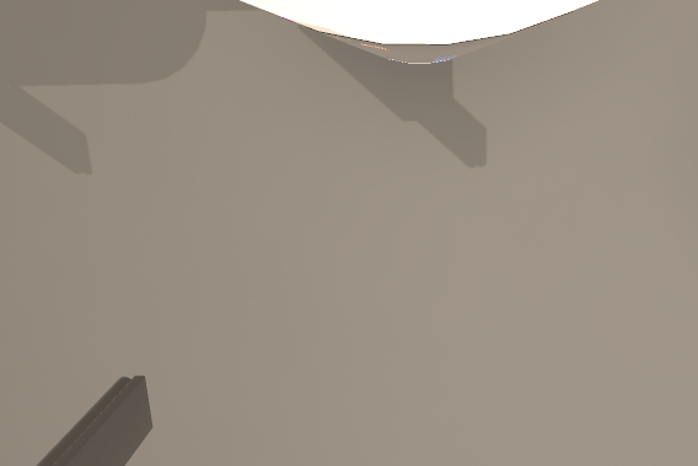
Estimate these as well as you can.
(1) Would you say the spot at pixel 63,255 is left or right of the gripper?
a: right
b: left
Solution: b
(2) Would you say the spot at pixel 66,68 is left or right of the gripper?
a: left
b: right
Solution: a
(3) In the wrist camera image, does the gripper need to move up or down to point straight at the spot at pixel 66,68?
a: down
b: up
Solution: b
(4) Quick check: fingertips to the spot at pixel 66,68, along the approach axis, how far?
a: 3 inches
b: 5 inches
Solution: a
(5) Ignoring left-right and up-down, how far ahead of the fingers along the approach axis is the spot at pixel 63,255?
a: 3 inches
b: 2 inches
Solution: a
